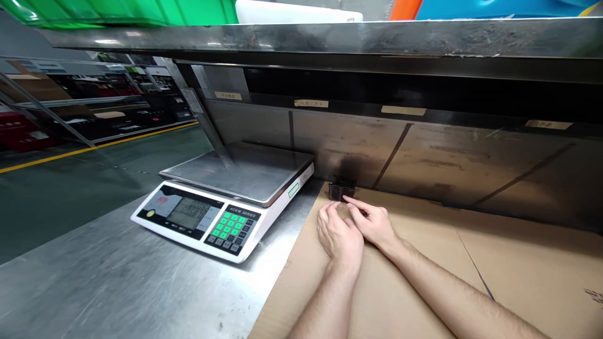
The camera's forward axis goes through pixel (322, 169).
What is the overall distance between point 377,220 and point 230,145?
0.517m

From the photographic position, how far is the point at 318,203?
1.313 ft

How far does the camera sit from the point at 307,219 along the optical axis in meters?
0.358

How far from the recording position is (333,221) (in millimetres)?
294

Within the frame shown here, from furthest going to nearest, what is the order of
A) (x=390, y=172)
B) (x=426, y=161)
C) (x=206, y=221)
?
1. (x=390, y=172)
2. (x=426, y=161)
3. (x=206, y=221)

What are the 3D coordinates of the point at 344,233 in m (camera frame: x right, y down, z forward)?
(0.040, 0.155, 0.274)

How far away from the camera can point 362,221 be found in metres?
0.292

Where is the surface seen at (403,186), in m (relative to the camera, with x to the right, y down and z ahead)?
(0.233, 0.065, 0.429)

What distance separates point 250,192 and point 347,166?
0.275m

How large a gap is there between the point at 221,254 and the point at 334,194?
265 mm

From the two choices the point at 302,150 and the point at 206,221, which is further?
the point at 302,150

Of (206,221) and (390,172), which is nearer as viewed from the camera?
(206,221)

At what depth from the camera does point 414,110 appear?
28.0 cm

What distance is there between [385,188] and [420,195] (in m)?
0.097

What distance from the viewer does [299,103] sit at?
31.7cm

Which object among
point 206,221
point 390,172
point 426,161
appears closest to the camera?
point 206,221

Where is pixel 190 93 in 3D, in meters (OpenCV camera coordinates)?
(-0.340, -0.259, 0.386)

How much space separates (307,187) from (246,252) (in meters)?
0.254

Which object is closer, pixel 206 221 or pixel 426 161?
pixel 206 221

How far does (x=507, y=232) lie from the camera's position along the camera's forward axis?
0.360 meters

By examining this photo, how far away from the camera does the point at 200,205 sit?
29.0cm

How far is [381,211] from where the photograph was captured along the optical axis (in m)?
0.302

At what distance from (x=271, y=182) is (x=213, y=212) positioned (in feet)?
0.422
